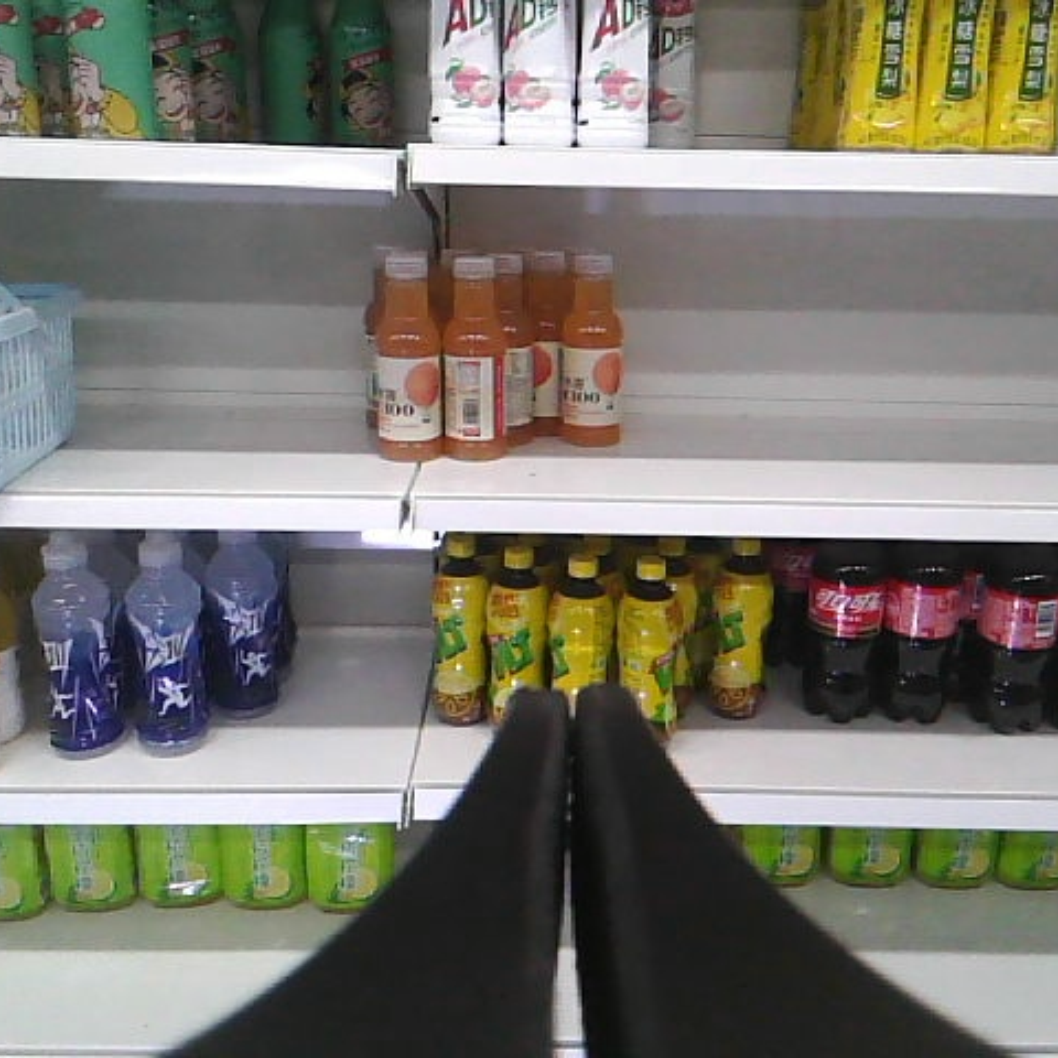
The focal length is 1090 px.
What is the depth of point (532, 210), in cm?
123.5
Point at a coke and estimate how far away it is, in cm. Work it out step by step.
Location: (847, 571)
Edges: (811, 628), (879, 633)
Span in the image = sqrt((879 - 811)^2 + (633 - 628)^2) = 68 px
Real span ≈ 7.1 cm
Distance from the camera = focal length * real span / span in the image = 1090 * 7.1 / 68 = 113.8 cm
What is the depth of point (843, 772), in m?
1.098
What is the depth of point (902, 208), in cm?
122.9
